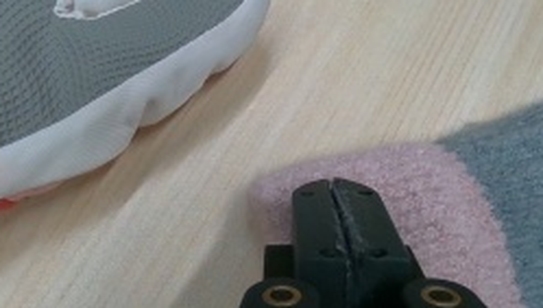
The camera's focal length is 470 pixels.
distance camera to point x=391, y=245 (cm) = 8.1
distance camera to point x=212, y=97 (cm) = 13.8
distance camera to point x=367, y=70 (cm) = 14.4
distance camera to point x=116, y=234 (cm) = 12.1
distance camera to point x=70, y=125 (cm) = 10.8
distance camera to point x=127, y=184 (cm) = 12.6
